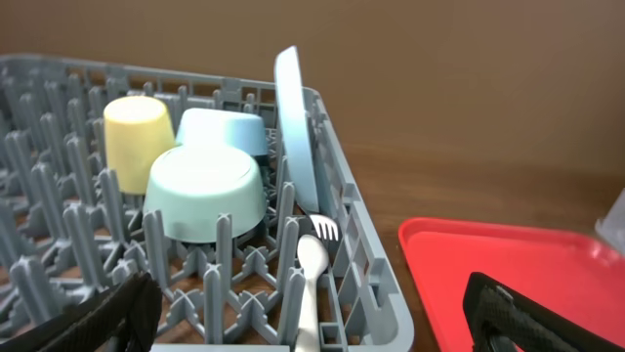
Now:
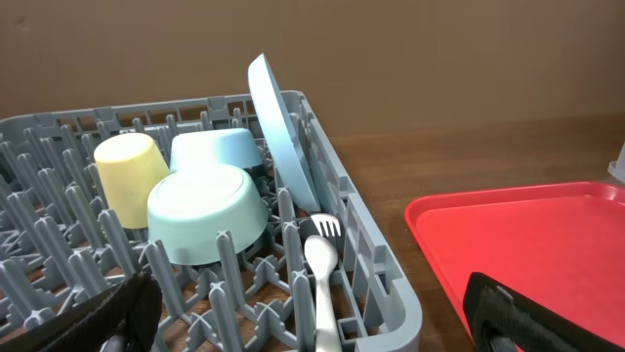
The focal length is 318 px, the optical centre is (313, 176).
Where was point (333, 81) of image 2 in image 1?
[350, 87]
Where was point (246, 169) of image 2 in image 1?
[255, 157]
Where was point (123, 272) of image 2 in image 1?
[110, 235]
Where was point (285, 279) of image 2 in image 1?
[273, 272]
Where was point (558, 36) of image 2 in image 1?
[572, 89]
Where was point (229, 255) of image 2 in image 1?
[226, 239]
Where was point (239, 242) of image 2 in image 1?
[237, 227]
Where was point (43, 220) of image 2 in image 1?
[41, 168]
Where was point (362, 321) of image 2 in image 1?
[344, 328]
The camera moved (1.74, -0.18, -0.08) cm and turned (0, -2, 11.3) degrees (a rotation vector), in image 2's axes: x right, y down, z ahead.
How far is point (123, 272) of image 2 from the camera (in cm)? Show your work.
Same point in image 1: (110, 235)
Lens distortion: small
With the camera's turn undone = (110, 235) rotated by (0, 2, -11.3) degrees = (140, 271)
Parallax in x = 140 - 123 = 17 px
Pixels from centre = 140 - 313 = -173 px
Depth = (focal length × move right - pixels from centre × move ahead) / parallax = (318 × 1.74 - (-173) × (-0.08)) / 17 = (553.32 - 13.84) / 17 = 539.48 / 17 = 31.7 cm
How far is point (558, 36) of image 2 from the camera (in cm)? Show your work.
Same point in image 1: (572, 89)
Lens distortion: small
With the camera's turn undone = (572, 89) rotated by (0, 2, -11.3) degrees = (568, 35)
Parallax in x = 568 - 558 = 10 px
Pixels from centre = 568 - 313 = 255 px
Depth = (focal length × move right - pixels from centre × move ahead) / parallax = (318 × 1.74 - 255 × (-0.08)) / 10 = (553.32 - (-20.4)) / 10 = 573.72 / 10 = 57.4 cm
